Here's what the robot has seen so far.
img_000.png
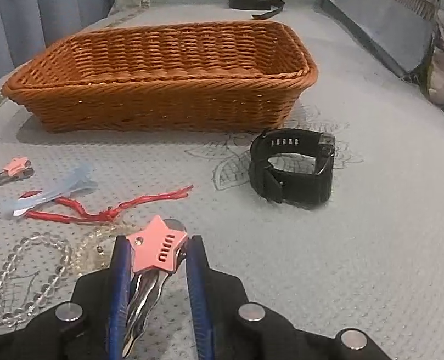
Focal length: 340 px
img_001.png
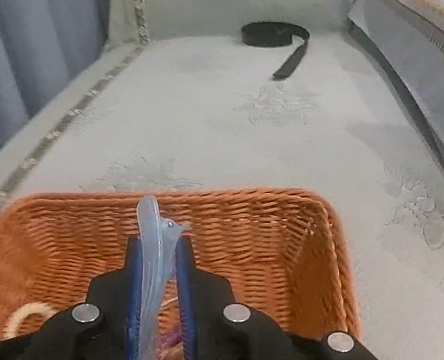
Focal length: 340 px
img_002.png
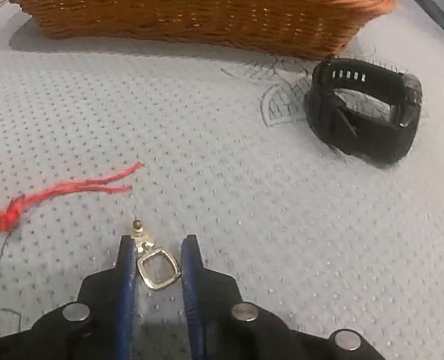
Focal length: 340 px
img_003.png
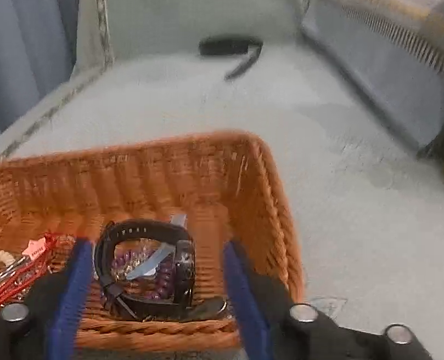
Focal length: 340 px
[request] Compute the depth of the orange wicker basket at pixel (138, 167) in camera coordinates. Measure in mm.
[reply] 295
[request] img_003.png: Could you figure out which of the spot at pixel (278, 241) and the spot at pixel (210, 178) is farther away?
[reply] spot at pixel (210, 178)
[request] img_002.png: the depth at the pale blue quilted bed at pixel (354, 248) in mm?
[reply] 135
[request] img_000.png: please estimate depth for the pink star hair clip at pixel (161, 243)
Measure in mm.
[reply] 121
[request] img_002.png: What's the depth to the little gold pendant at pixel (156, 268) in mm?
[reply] 122
